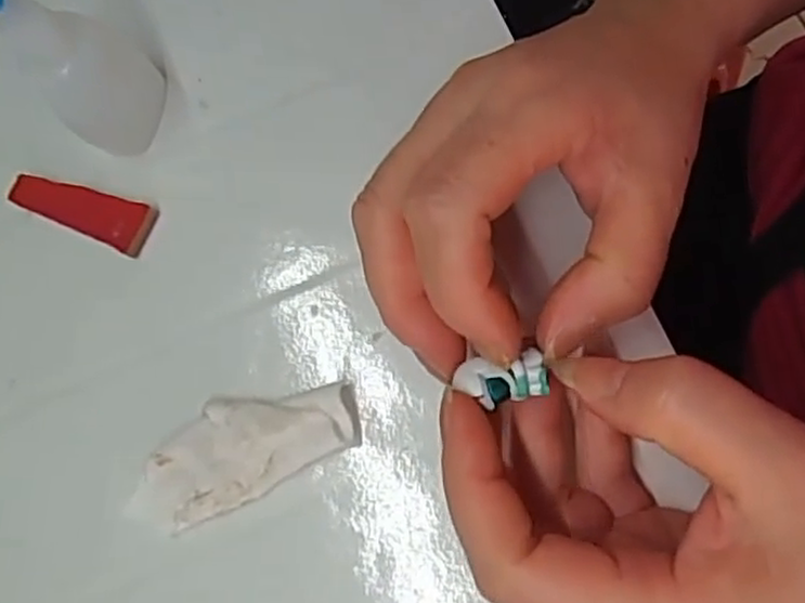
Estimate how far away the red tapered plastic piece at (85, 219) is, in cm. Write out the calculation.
Opposite edges: (17, 176), (148, 236)
True size ~ 5.0 cm
Size in pixels = sqrt((148 - 17)**2 + (236 - 176)**2) = 144 px
Focal length ~ 780 px
Depth = focal length * true size / size in pixels = 780 * 5.0 / 144 = 27.1 cm
